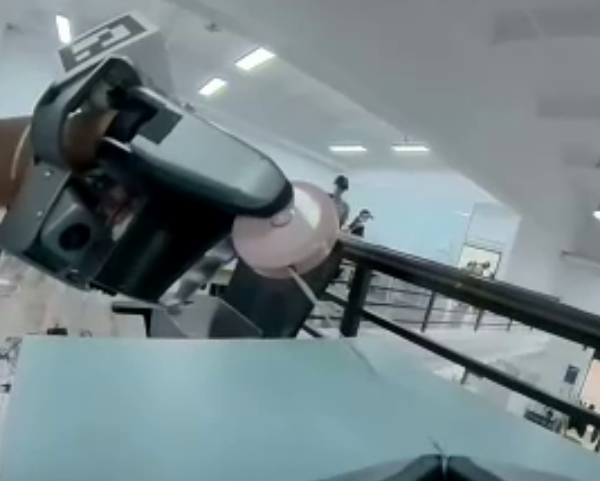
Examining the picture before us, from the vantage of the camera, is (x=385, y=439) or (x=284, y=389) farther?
(x=284, y=389)

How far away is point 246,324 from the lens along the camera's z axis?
1.183m

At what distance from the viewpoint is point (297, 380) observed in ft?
2.066

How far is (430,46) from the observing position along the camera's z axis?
116.35 inches

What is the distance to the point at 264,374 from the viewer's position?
0.637m

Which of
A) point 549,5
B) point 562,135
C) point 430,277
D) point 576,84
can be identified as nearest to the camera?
point 430,277

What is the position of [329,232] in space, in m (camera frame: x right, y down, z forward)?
(0.014, -0.004, 0.167)

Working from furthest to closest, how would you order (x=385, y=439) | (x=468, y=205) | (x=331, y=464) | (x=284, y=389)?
(x=468, y=205) > (x=284, y=389) > (x=385, y=439) > (x=331, y=464)

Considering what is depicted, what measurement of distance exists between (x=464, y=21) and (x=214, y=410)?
12.878 ft

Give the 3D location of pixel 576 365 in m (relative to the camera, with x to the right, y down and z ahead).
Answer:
(6.013, 2.830, 5.539)

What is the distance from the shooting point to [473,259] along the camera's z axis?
500.7 cm

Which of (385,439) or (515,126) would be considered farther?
(515,126)

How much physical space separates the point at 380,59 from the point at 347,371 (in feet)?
9.419

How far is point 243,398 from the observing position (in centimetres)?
53.4

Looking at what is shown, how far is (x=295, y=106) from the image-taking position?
21.411 ft

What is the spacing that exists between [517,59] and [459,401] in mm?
4155

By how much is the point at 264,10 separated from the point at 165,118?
8.596 feet

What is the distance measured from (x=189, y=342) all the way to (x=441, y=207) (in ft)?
18.297

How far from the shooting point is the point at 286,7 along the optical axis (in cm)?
235.7

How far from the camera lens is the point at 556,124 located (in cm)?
373.5

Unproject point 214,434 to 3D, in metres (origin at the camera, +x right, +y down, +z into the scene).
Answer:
(-0.127, 0.244, 0.430)

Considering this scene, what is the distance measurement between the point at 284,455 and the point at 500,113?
4.528 meters

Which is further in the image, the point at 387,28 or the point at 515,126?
the point at 515,126
